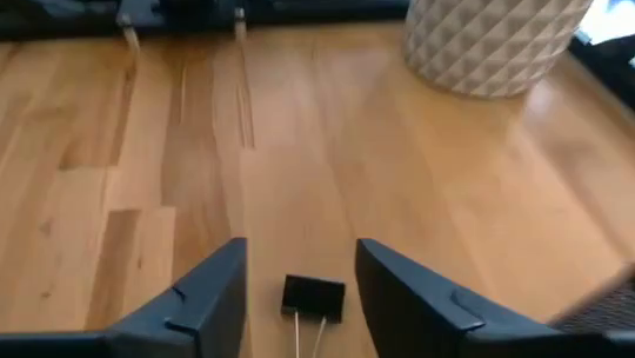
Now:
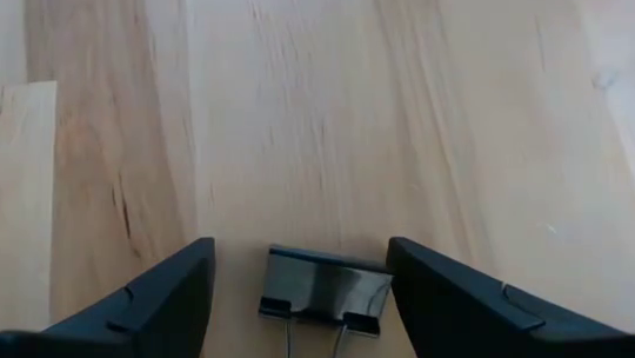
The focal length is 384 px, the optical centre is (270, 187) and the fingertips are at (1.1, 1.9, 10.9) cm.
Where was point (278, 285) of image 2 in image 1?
[292, 294]
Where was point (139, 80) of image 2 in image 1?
[217, 207]
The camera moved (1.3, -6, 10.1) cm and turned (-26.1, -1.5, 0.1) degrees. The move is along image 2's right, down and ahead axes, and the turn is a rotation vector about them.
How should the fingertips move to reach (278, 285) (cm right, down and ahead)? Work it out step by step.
Same point in image 1: (292, 294)
Lens distortion: small
With the camera's turn undone = (292, 294) rotated by (26.1, 1.5, -0.1) degrees = (302, 116)
Parallax in y = 116 − 285 = -169 px
Pixels from centre = 116 − 187 = -71 px
Depth = (focal length × move down − pixels from centre × move ahead) ÷ parallax = (384 × (-6) − (-71) × 10.1) ÷ (-169) = (-2304 − (-717.1)) ÷ (-169) = -1586.9 ÷ (-169) = 9.4 cm
Right of the camera = (x − centre x) × depth ÷ focal length = (278 − 270) × 9.4 ÷ 384 = 0.2 cm
Down from the camera = (y − centre y) × depth ÷ focal length = (285 − 187) × 9.4 ÷ 384 = 2.4 cm
Offset = (right, down, depth) − fingertips = (0.2, 2.4, 9.4) − (1.1, 1.9, 10.9) = (-0.9, 0.5, -1.5) cm
Between the fingers? yes
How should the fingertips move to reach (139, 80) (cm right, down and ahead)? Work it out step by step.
Same point in image 1: (217, 207)
Lens distortion: small
With the camera's turn undone = (217, 207) rotated by (26.1, 1.5, -0.1) degrees = (223, 23)
Parallax in x = 223 − 139 = 84 px
Pixels from centre = 223 − 270 = -47 px
Depth = (focal length × move right − pixels from centre × move ahead) ÷ parallax = (384 × 1.3 − (-47) × 10.1) ÷ 84 = (499.2 − (-474.7)) ÷ 84 = 973.9 ÷ 84 = 11.6 cm
Right of the camera = (x − centre x) × depth ÷ focal length = (139 − 270) × 11.6 ÷ 384 = -4.0 cm
Down from the camera = (y − centre y) × depth ÷ focal length = (80 − 187) × 11.6 ÷ 384 = -3.2 cm
Offset = (right, down, depth) − fingertips = (-4.0, -3.2, 11.6) − (1.1, 1.9, 10.9) = (-5.1, -5.1, 0.7) cm
Between the fingers? no
